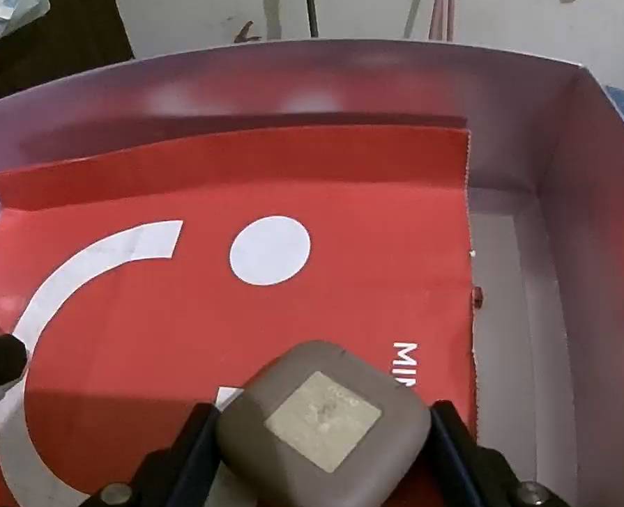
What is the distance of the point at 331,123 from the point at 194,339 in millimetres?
98

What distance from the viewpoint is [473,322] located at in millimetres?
132

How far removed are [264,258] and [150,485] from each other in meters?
0.102

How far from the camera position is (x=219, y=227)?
17.8cm

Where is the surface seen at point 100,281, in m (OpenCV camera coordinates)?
(-0.092, 0.010, 0.170)

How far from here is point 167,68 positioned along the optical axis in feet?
0.513

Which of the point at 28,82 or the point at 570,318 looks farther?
the point at 28,82

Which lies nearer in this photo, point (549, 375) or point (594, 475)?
point (594, 475)

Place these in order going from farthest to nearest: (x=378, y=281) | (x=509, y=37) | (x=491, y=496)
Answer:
(x=509, y=37), (x=378, y=281), (x=491, y=496)

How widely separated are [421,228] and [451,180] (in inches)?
1.03

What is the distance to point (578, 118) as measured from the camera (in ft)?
0.414

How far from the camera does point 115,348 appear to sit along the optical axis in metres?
0.148

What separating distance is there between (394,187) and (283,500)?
127 mm

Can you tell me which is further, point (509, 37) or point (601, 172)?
point (509, 37)

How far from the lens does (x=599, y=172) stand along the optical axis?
113 millimetres

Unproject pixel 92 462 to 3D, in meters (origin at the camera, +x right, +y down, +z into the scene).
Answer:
(-0.077, 0.069, 0.120)

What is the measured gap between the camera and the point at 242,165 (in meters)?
0.181

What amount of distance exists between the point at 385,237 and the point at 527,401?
0.078 metres

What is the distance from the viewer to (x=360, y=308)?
144mm

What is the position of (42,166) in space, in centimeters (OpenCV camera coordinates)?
(-14.0, -4.9, 18.9)

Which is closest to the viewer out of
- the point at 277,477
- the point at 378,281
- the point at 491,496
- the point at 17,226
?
the point at 491,496

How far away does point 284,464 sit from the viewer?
0.301 feet
